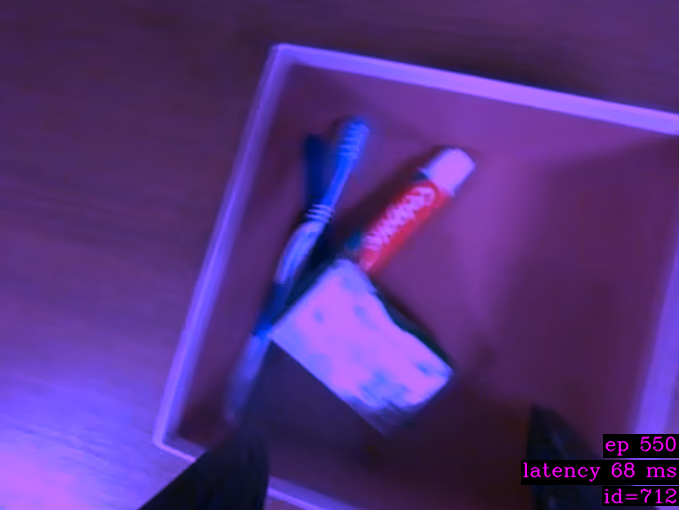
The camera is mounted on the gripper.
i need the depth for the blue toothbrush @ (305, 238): 28.9 cm
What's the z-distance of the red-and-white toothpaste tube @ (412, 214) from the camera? 28.0 cm
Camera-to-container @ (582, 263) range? 27.1 cm
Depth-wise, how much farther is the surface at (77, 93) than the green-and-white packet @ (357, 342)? 12.2 cm
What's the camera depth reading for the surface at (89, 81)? 37.7 cm
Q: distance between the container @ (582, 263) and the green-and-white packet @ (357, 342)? 13.5 cm
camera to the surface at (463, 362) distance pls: 28.0 cm
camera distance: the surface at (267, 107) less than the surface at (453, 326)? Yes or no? yes
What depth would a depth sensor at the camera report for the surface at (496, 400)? 27.2 cm
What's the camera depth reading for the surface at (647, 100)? 27.6 cm
